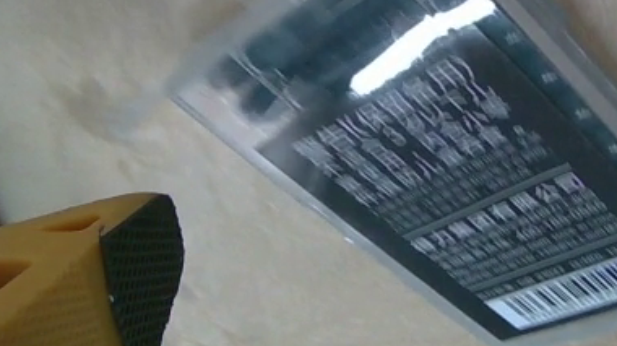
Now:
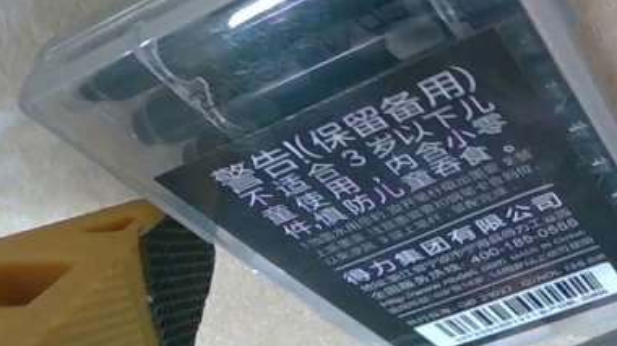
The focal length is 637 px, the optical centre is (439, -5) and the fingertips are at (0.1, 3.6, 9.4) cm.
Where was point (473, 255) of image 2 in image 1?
[517, 232]
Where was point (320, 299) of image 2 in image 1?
[399, 266]
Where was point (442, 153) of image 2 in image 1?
[462, 132]
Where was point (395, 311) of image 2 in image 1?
[464, 283]
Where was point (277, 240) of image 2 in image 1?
[352, 206]
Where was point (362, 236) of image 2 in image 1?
[418, 207]
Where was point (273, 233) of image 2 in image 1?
[348, 200]
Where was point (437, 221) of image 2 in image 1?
[477, 196]
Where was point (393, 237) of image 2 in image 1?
[444, 210]
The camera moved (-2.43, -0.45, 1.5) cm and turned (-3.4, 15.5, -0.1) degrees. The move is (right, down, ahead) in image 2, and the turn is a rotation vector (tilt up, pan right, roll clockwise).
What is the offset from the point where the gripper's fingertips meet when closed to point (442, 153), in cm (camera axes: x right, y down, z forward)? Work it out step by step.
Same point in image 1: (462, 132)
Lens distortion: small
Corrected for the turn = (462, 132) rotated by (3.4, -15.5, 0.1) degrees = (287, 96)
Disparity in x = 287 - 442 = -155 px
Pixels from centre = 287 - 439 = -152 px
Depth = (focal length * move right - pixels from centre * move ahead) / disparity = (637 * (-2.43) - (-152) * 1.5) / (-155) = (-1547.91 - (-228)) / (-155) = -1319.91 / (-155) = 8.5 cm
Right of the camera = (x - centre x) * depth / focal length = (442 - 439) * 8.5 / 637 = 0.0 cm
Down from the camera = (y - centre y) * depth / focal length = (153 - (-5)) * 8.5 / 637 = 2.1 cm
Offset = (right, down, depth) - fingertips = (0.0, 2.1, 8.5) - (0.1, 3.6, 9.4) = (-0.1, -1.5, -0.9) cm
Would closing now pinch that exact spot? maybe
